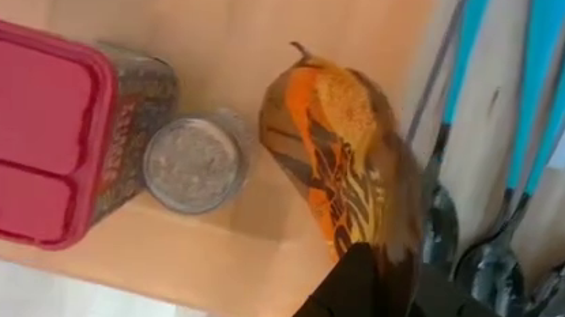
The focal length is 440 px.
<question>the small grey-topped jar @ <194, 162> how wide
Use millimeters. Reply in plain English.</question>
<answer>Best guess: 37 millimetres.</answer>
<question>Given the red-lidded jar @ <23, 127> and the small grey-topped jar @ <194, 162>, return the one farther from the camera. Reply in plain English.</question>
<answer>The small grey-topped jar is more distant.</answer>
